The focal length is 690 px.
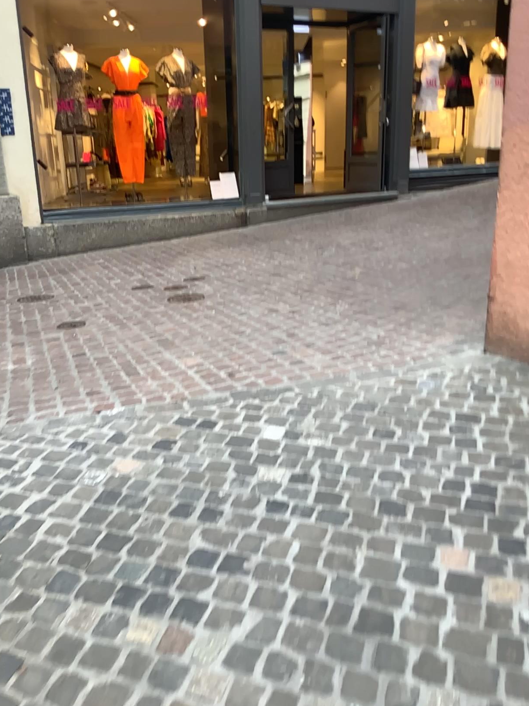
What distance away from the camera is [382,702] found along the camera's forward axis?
5.18 ft

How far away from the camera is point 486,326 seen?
360cm

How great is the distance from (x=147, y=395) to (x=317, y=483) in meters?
1.11

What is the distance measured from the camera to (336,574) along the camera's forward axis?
6.46 ft

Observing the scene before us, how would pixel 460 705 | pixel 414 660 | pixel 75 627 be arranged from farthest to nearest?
pixel 75 627, pixel 414 660, pixel 460 705

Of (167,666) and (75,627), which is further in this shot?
(75,627)

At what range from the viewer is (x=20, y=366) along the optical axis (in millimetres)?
3766

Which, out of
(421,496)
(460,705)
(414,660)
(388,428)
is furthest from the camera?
(388,428)

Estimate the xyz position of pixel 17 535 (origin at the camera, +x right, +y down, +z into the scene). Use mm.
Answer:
(-803, 594, 2213)

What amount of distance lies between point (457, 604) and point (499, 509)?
481mm

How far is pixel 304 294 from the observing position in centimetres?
480

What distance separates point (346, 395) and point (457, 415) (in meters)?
0.49

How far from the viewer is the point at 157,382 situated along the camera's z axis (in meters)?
3.36

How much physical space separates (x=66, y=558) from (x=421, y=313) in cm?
273

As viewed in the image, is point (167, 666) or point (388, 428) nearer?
point (167, 666)

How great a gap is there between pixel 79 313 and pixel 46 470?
2.42m

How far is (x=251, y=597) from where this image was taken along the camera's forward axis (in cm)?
191

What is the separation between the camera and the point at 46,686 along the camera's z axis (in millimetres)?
1674

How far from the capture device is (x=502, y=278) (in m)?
3.39

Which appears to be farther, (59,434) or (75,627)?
(59,434)

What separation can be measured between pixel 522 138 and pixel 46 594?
271cm

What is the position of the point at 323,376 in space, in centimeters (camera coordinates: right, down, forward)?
(28, 11, 332)

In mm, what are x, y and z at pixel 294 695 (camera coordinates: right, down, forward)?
(69, 801, 1607)
